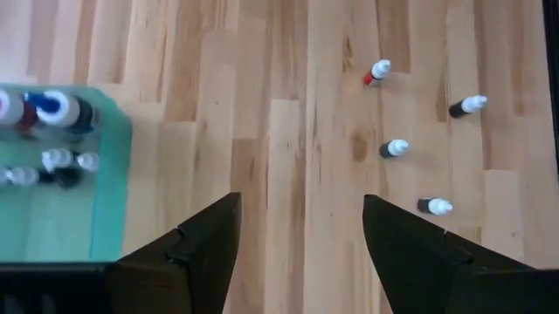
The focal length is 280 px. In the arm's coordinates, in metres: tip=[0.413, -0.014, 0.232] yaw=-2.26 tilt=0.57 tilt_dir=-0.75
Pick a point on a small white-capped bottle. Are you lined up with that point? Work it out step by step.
Small white-capped bottle: at (393, 148)
Going straight down, the gripper lands at: (285, 217)
Gap right in the image ≈ 0.117 m
Gap up in the image ≈ 0.072 m
Image right, in the arm's axes = (cos(yaw), sin(yaw)) = (cos(-2.26), sin(-2.26)) = (-0.636, -0.772)
Image up, in the arm's axes = (-sin(yaw), cos(yaw)) = (0.772, -0.636)
Move = gap right × image right + gap up × image up = 0.117 × (-0.636, -0.772) + 0.072 × (0.772, -0.636) = (-0.019, -0.136) m
Target = tip + move = (0.413, -0.014) + (-0.019, -0.136) = (0.394, -0.150) m
Distance to move = √((-0.019)² + (-0.136)²) = 0.137 m
Lined up (within 0.02 m)? 0.137 ≥ 0.02, so no
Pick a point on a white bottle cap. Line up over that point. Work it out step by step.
White bottle cap: at (474, 103)
Going straight down, the gripper lands at: (285, 217)
Gap right in the image ≈ 0.211 m
Gap up in the image ≈ 0.122 m
Image right, in the arm's axes = (cos(yaw), sin(yaw)) = (cos(-2.26), sin(-2.26)) = (-0.636, -0.772)
Image up, in the arm's axes = (-sin(yaw), cos(yaw)) = (0.772, -0.636)
Move = gap right × image right + gap up × image up = 0.211 × (-0.636, -0.772) + 0.122 × (0.772, -0.636) = (-0.040, -0.240) m
Target = tip + move = (0.413, -0.014) + (-0.040, -0.240) = (0.373, -0.254) m
Distance to move = √((-0.040)² + (-0.240)²) = 0.243 m
Lined up before moving (within 0.02 m)? 0.243 ≥ 0.02, so no
